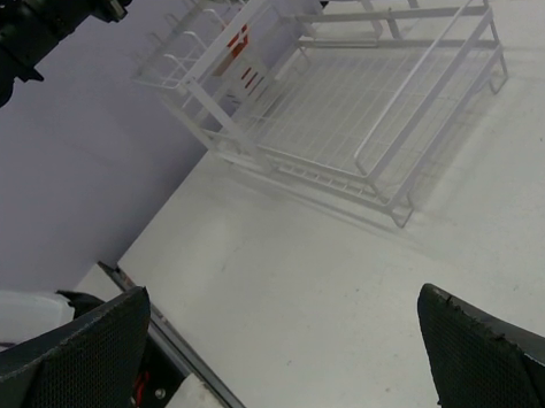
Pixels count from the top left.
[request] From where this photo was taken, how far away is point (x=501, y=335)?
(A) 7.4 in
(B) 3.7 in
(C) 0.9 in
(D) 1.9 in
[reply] (B)
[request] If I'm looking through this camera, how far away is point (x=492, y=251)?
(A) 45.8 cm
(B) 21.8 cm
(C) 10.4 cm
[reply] (A)
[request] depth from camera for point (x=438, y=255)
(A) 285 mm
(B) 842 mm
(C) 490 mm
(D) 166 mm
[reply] (C)
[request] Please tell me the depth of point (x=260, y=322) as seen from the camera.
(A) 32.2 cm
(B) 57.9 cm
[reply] (B)
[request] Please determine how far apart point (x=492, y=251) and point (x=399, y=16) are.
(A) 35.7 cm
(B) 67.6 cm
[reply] (A)
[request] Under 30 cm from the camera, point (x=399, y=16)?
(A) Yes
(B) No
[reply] (B)
